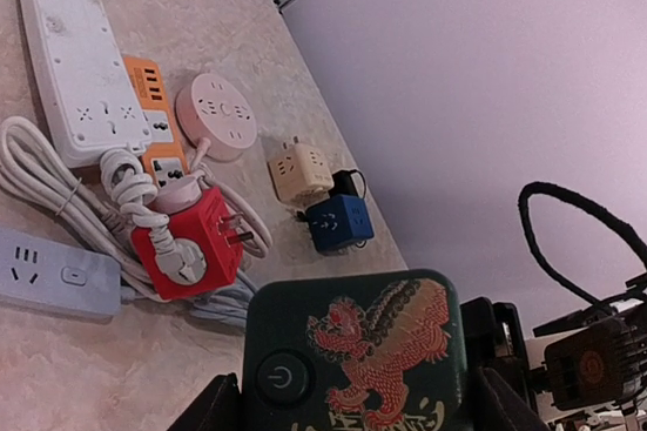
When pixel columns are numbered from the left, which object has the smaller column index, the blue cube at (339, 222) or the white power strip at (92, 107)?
the white power strip

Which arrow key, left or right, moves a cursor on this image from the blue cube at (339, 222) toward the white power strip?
left

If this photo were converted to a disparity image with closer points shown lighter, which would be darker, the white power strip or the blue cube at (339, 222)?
the blue cube

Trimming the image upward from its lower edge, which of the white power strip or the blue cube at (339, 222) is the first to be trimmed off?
the blue cube

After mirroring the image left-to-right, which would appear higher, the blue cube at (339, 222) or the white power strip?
the white power strip

